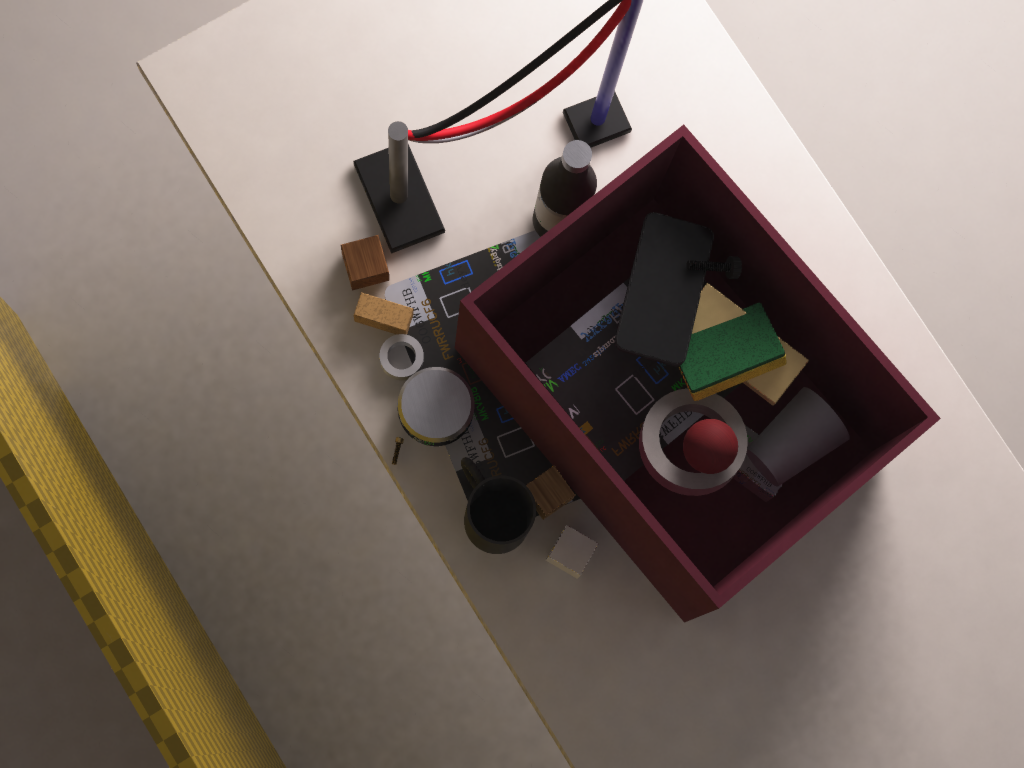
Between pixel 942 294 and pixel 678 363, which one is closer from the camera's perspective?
pixel 678 363

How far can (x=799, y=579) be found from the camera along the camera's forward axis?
1.943 meters

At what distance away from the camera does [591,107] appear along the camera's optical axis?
2.022 m

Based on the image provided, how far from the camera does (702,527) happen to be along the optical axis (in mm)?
1944

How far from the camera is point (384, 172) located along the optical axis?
199.2cm

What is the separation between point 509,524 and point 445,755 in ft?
2.257

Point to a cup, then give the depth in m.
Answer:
(797, 438), 1.861 m

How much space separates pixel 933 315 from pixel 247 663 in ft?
3.796

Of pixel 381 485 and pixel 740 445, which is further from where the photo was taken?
pixel 381 485

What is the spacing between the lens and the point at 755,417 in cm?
197.2

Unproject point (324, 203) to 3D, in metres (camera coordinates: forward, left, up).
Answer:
(1.996, 0.215, 0.207)

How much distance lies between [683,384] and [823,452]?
169 mm

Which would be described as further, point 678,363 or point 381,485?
point 381,485

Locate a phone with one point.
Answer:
[663,290]

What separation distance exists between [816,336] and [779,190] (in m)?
0.236

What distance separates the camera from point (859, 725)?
1.915 m

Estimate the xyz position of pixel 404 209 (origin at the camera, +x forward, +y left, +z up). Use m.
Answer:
(1.985, 0.122, 0.199)

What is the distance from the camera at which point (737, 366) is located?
1800 mm

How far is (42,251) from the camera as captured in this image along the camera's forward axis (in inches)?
102.73
